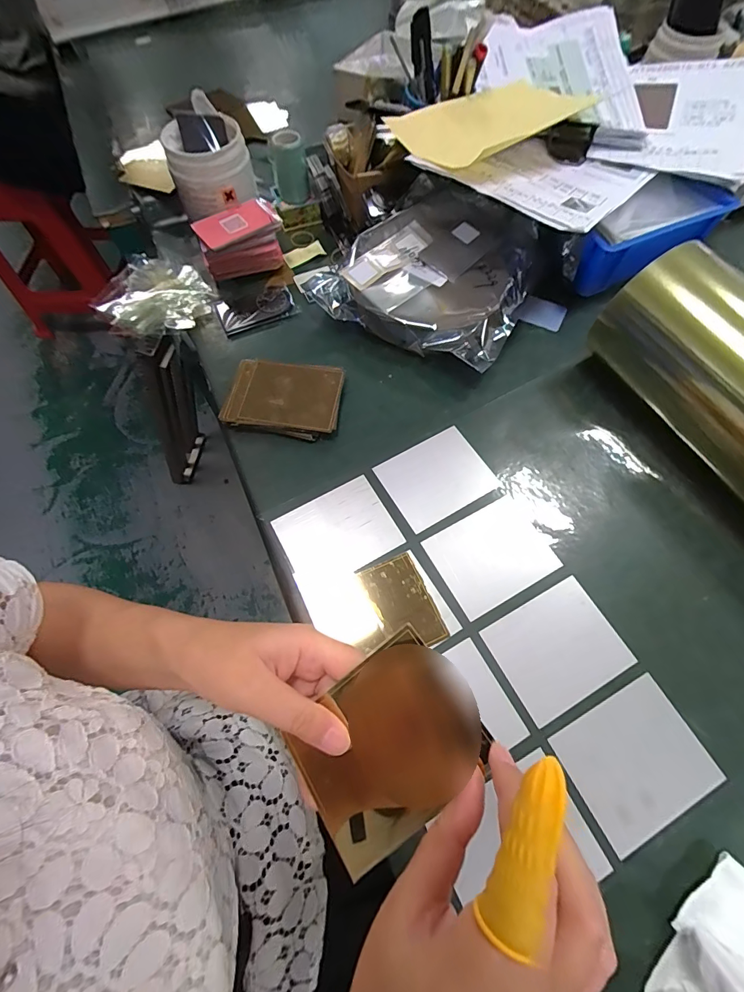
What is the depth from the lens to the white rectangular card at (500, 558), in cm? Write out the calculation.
Edges: (451, 592), (544, 536)
True size across the line of sight: about 9.8 cm
Apparent size = sqrt((544 - 451)^2 + (592 - 536)^2) = 109 px
Focal length: about 400 px
Distance from the camera = focal length * true size / apparent size = 400 * 9.8 / 109 = 36.0 cm
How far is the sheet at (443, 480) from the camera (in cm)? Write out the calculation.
Edges: (394, 503), (477, 454)
True size across the line of sight: about 9.4 cm
Apparent size = sqrt((477 - 394)^2 + (503 - 454)^2) = 96 px
Distance from the camera = focal length * true size / apparent size = 400 * 9.4 / 96 = 39.2 cm
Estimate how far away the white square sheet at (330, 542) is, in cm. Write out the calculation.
Edges: (289, 562), (388, 512)
True size across the line of sight: about 10.3 cm
Apparent size = sqrt((388 - 289)^2 + (562 - 512)^2) = 111 px
Distance from the camera = focal length * true size / apparent size = 400 * 10.3 / 111 = 37.1 cm
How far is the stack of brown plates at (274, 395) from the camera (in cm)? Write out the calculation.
Edges: (228, 393), (339, 411)
True size across the line of sight: about 11.8 cm
Apparent size = sqrt((339 - 228)^2 + (411 - 393)^2) = 112 px
Distance from the camera = focal length * true size / apparent size = 400 * 11.8 / 112 = 42.1 cm
